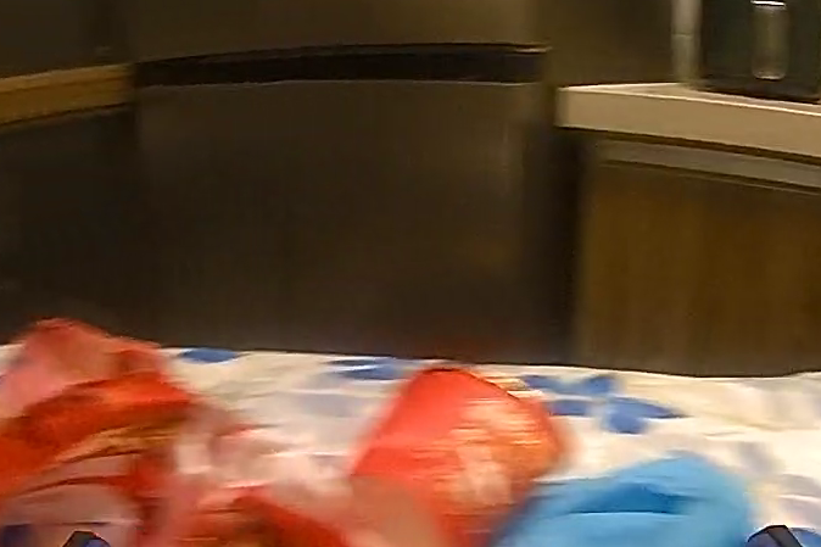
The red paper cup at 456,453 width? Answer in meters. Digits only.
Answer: 0.062
